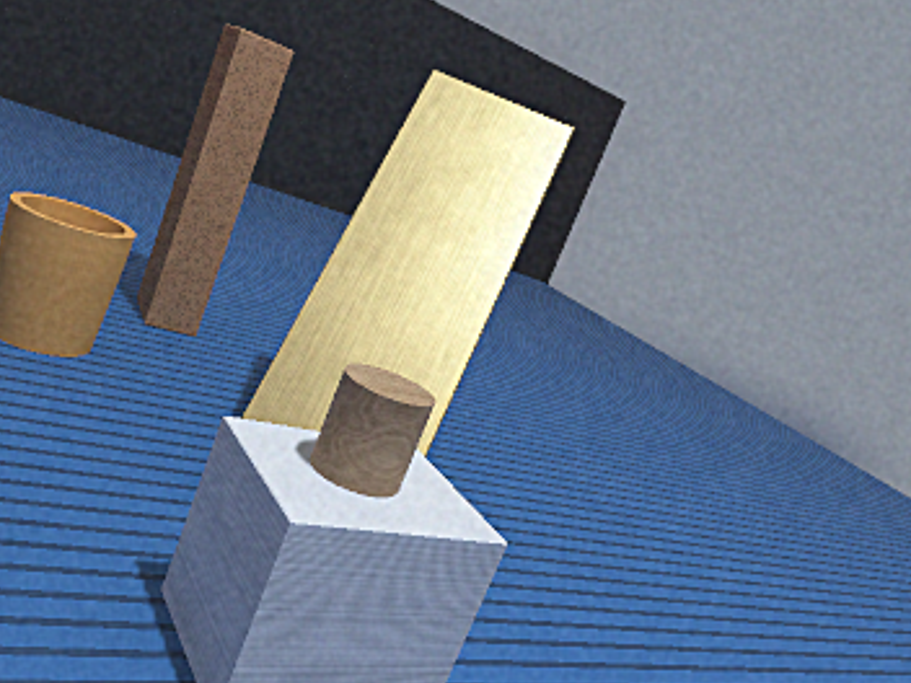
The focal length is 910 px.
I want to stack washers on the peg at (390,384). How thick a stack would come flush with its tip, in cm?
3.1
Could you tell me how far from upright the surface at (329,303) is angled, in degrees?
35
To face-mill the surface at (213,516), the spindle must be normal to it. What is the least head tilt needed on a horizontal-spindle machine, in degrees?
0
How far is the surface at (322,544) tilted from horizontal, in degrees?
90
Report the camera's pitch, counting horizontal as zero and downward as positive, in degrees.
11
